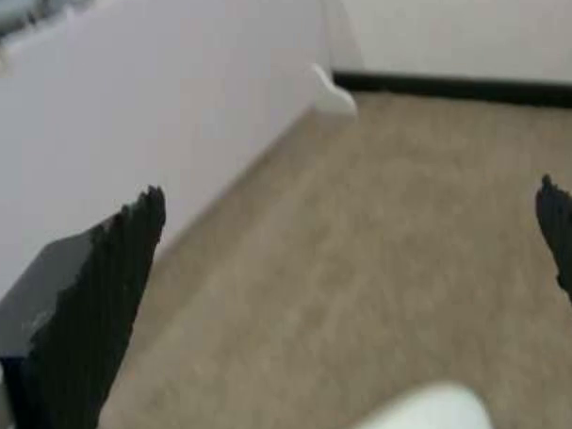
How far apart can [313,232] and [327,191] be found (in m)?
0.123

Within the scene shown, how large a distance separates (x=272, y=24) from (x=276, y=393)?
30.61 inches

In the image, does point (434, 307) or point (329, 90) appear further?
point (329, 90)

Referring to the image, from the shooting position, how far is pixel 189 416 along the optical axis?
0.719 meters

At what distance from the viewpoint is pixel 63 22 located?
81.6 cm

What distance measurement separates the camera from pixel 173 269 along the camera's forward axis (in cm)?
99.7

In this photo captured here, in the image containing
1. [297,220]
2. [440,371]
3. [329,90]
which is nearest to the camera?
[440,371]

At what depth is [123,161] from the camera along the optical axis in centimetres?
92.6

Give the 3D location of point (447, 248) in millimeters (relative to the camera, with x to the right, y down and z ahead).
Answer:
(298, 47, 830)

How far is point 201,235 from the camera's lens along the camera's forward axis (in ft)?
3.488

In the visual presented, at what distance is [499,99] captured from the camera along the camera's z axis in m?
1.141

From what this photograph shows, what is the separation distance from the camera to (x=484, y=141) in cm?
104.3

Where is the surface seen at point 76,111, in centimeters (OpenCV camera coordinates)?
(-37.9, -14.0, 84.9)

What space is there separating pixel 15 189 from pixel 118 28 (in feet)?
0.956

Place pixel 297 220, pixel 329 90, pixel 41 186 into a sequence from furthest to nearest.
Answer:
1. pixel 329 90
2. pixel 297 220
3. pixel 41 186

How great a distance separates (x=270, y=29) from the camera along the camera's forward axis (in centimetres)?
121.4

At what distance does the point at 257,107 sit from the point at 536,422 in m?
0.855

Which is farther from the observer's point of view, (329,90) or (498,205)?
(329,90)

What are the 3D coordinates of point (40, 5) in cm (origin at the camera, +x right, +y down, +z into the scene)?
(-57.5, -36.9, 109.7)

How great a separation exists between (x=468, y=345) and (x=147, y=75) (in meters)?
0.721

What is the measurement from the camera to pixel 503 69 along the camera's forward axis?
1114 millimetres

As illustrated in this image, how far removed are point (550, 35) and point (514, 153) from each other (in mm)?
238
